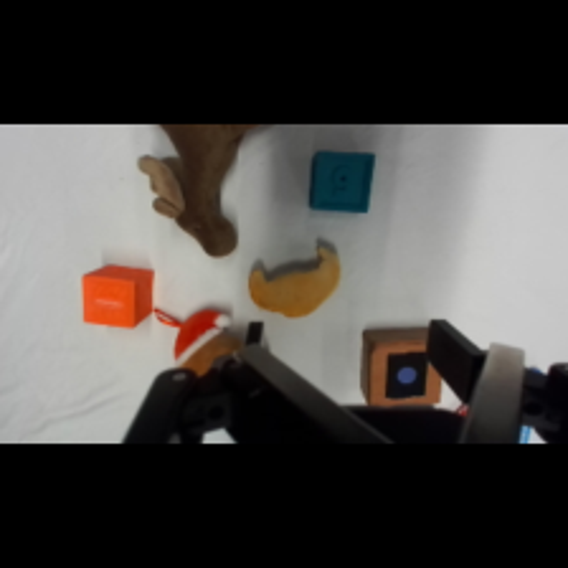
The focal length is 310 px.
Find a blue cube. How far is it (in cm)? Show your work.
Location: (343, 181)
Edges: (310, 179), (371, 183)
Apparent size = √((371 − 310)² + (183 − 179)²) = 61 px
Physical size ≈ 6.0 cm
Depth = focal length × physical size ÷ apparent size = 310 × 6.0 ÷ 61 = 30.5 cm
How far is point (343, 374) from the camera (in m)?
0.410
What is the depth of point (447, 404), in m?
0.417
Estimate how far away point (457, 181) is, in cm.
35.0
